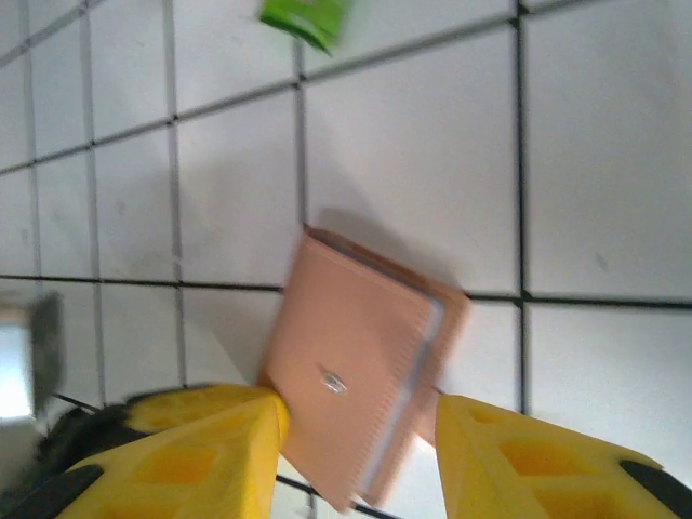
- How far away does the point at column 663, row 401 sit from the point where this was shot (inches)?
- About 5.2 in from the camera.
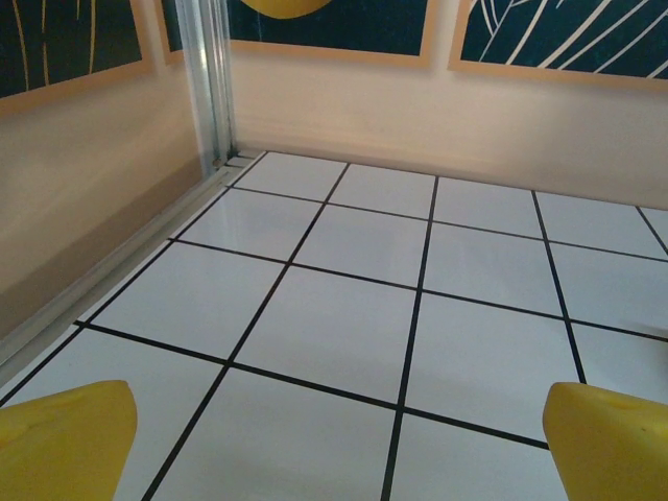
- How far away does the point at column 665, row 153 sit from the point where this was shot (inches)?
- About 16.2 in from the camera.
